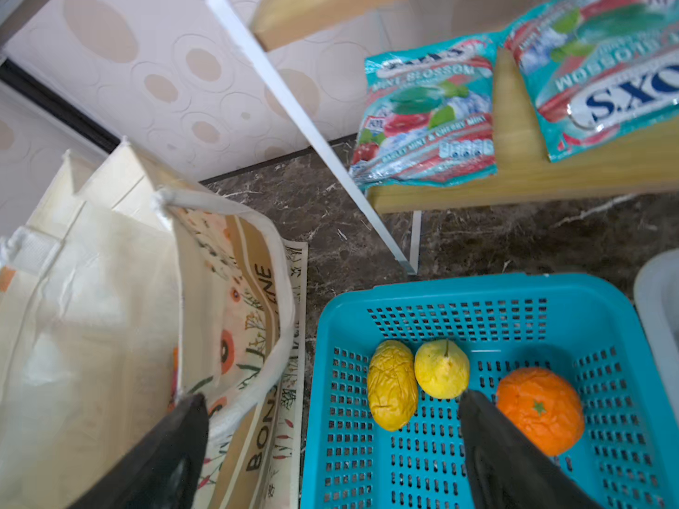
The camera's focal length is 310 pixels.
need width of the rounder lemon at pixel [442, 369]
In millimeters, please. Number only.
55
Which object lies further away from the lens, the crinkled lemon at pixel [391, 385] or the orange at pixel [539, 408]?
crinkled lemon
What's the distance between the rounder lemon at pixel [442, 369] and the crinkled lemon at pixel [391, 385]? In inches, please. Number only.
2.3
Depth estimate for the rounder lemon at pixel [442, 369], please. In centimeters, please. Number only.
30.0
